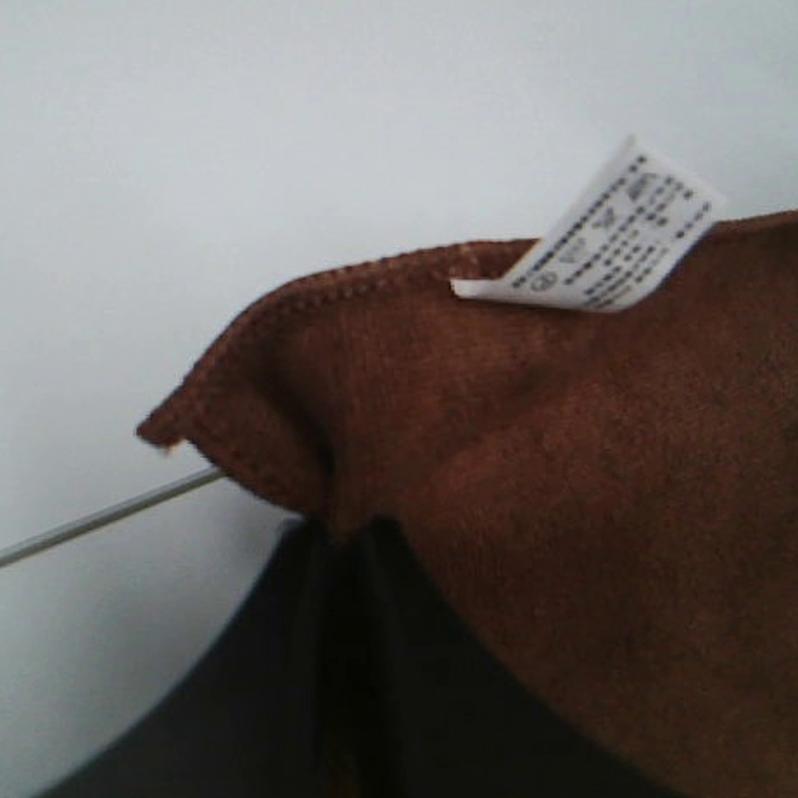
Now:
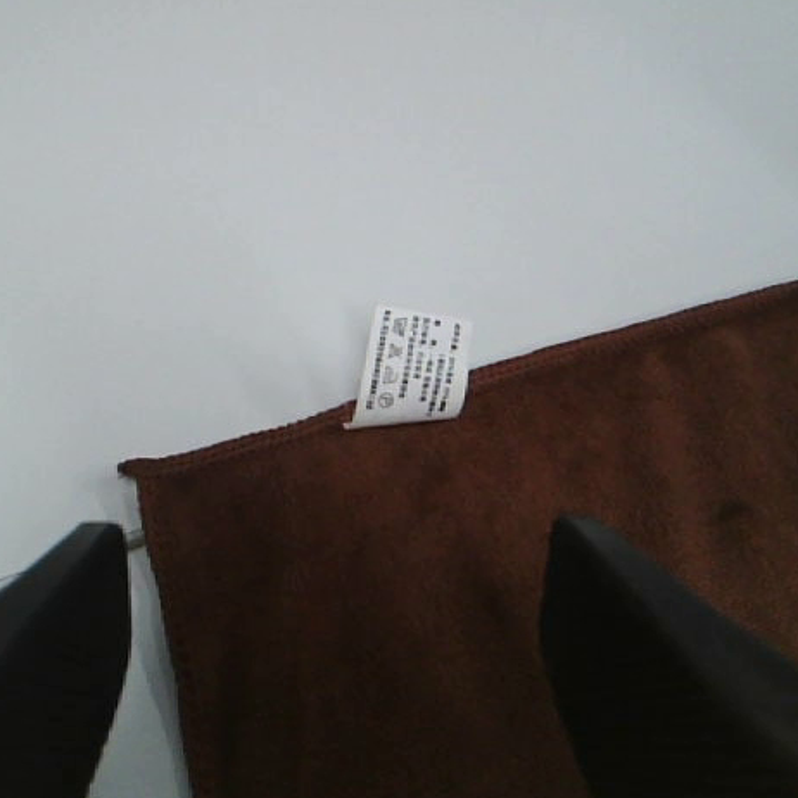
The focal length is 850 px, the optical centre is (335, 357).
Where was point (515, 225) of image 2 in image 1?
[395, 235]
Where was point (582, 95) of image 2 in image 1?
[459, 110]
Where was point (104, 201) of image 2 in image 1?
[13, 215]
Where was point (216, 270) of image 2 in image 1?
[121, 282]
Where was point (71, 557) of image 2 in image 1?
on the gripper
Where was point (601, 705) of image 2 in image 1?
on the gripper
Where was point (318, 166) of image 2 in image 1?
[216, 180]
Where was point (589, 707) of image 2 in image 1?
on the gripper
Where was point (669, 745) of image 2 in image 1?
on the gripper
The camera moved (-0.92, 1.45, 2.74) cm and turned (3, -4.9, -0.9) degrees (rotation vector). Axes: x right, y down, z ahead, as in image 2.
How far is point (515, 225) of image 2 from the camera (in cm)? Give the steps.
Same point in image 1: (395, 235)
Lens distortion: small
Corrected for the turn = (395, 235) rotated by (-3, 4.9, 0.9) degrees = (470, 281)
Parallax in y = 281 - 225 = 56 px
Pixels from centre = 281 - 357 = -76 px
Depth = (focal length · move down - pixels from centre · move ahead) / parallax = (850 · 1.45 - (-76) · 2.74) / 56 = (1232.5 - (-208.24)) / 56 = 1440.74 / 56 = 25.7 cm
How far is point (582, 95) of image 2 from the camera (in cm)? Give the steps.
Same point in image 1: (459, 110)
Lens distortion: small
Corrected for the turn = (459, 110) rotated by (-3, 4.9, 0.9) degrees = (536, 157)
Parallax in y = 157 - 95 = 62 px
Pixels from centre = 157 - 357 = -200 px
Depth = (focal length · move down - pixels from centre · move ahead) / parallax = (850 · 1.45 - (-200) · 2.74) / 62 = (1232.5 - (-548)) / 62 = 1780.5 / 62 = 28.7 cm
